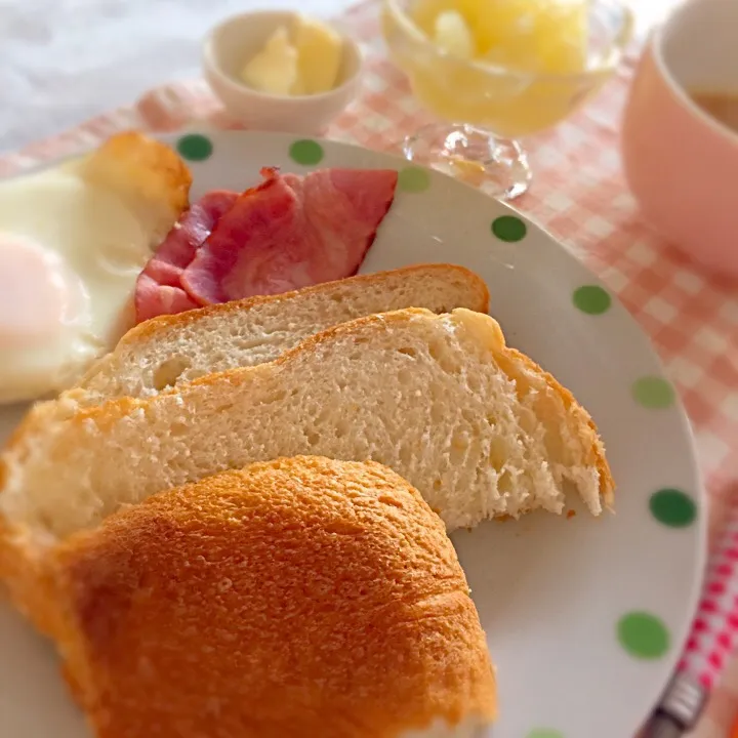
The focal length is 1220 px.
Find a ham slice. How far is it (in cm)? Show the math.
Position in the image: (267, 239)
Opposite edges: (137, 288), (394, 192)
Size in the image = √((394 - 137)² + (288 - 192)²) = 274 px
Physical size ≈ 9.2 cm
Distance = focal length × physical size / size in the image = 1220 × 9.2 / 274 = 41.0 cm
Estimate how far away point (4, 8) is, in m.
0.571
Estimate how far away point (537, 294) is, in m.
0.404
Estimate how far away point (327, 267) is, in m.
0.408
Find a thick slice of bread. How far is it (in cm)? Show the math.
Position in the image: (271, 611)
Opposite edges: (49, 608), (477, 614)
Size in the image = √((477 - 49)² + (614 - 608)²) = 428 px
Physical size ≈ 10.8 cm
Distance = focal length × physical size / size in the image = 1220 × 10.8 / 428 = 30.8 cm
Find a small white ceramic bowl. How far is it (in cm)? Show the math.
Position in the image: (264, 105)
Opposite edges: (203, 45), (344, 107)
Size in the image = √((344 - 203)² + (107 - 45)²) = 154 px
Physical size ≈ 5.8 cm
Distance = focal length × physical size / size in the image = 1220 × 5.8 / 154 = 45.9 cm
